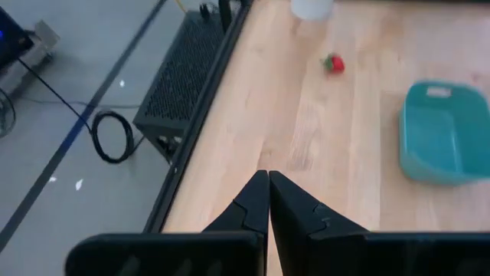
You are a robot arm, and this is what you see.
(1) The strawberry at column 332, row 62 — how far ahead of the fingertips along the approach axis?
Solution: 15.6 in.
